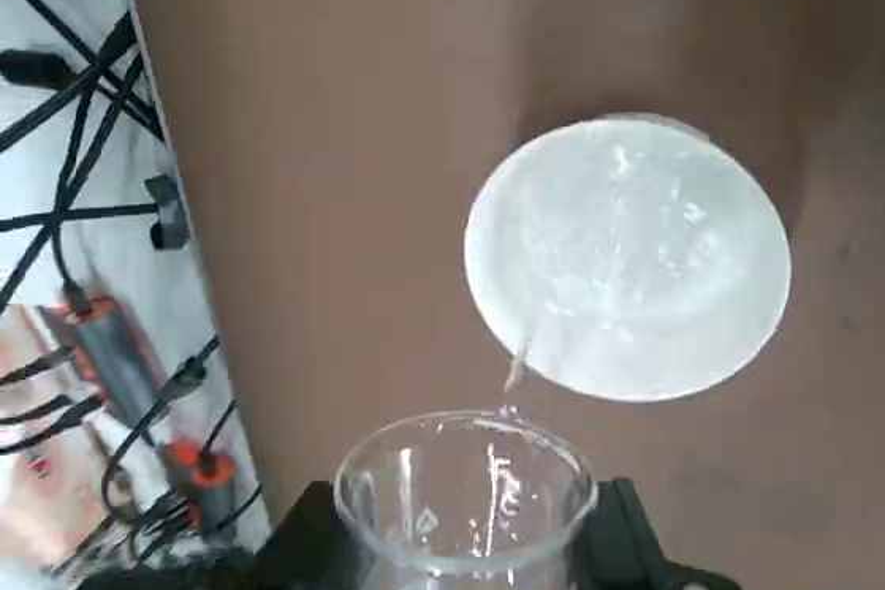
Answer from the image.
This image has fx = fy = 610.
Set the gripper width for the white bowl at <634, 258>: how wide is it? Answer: 11.7 centimeters
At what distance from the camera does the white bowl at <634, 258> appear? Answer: 23.7 centimeters
